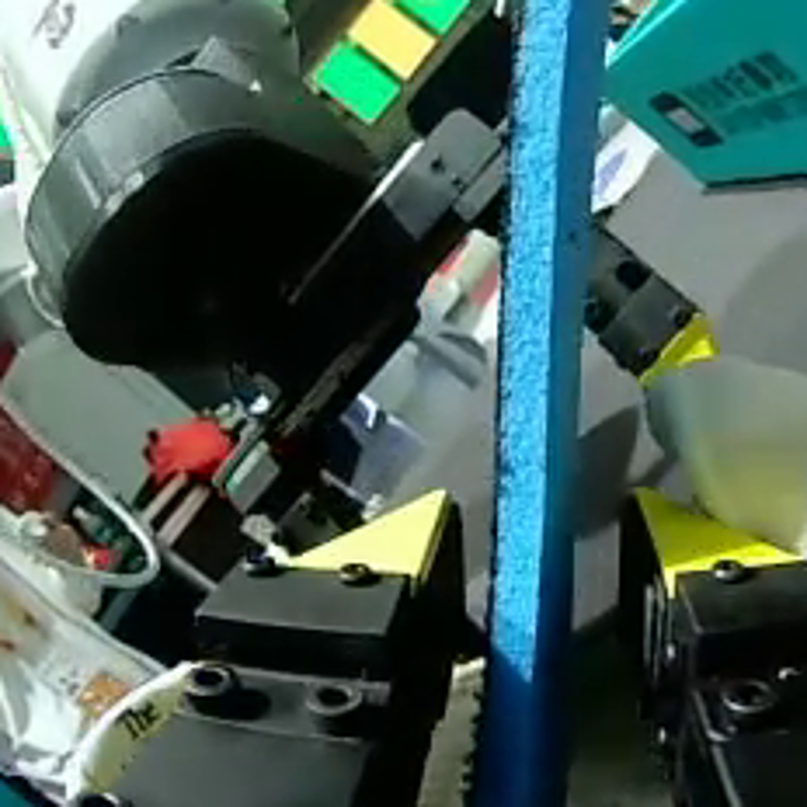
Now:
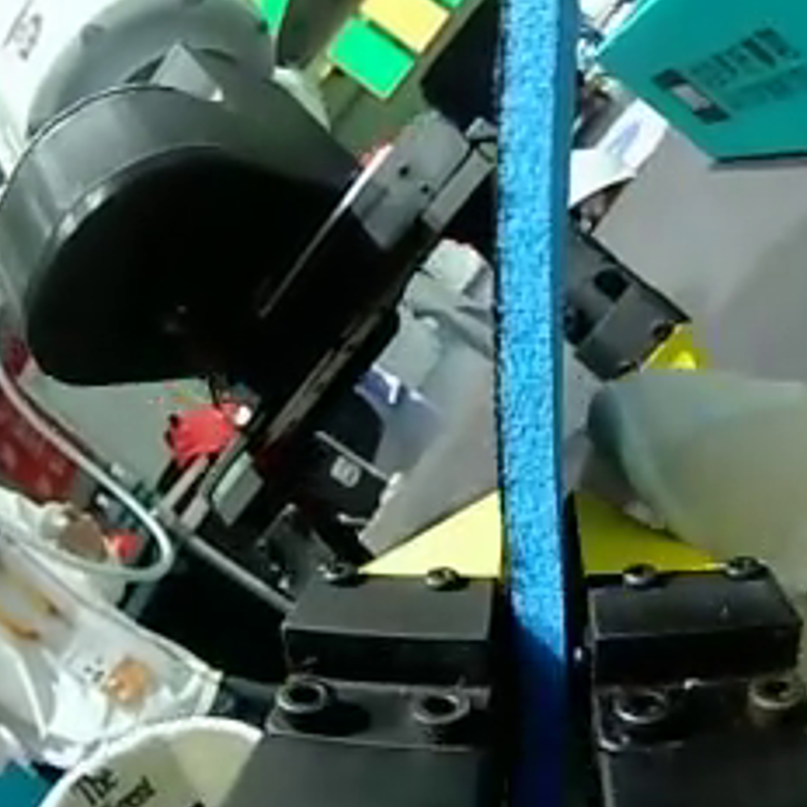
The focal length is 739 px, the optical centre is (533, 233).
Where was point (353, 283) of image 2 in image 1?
[380, 274]
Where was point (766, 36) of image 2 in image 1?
[765, 59]
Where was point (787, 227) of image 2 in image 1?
[780, 247]
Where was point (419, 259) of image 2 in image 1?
[443, 253]
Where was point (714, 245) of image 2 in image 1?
[708, 264]
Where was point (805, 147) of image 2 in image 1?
[797, 171]
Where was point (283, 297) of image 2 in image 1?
[311, 284]
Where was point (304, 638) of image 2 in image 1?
on the gripper
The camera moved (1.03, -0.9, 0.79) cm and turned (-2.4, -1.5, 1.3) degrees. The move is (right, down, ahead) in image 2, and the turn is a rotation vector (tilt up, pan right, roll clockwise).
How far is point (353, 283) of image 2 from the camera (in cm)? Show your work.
Match in image 1: (380, 274)
Lens distortion: small
Corrected for the turn = (380, 274) rotated by (2.4, 1.5, -1.3) degrees = (401, 246)
Shift in x = 401 - 353 = 48 px
Pixels from centre = 401 - 533 = -132 px
Depth = (focal length * move right - pixels from centre * move ahead) / shift = (739 * 1.03 - (-132) * 0.79) / 48 = (761.17 - (-104.28)) / 48 = 865.45 / 48 = 18.0 cm
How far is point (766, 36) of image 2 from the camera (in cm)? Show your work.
Match in image 1: (765, 59)
Lens distortion: too large to triangulate
Depth ≈ 34.9 cm
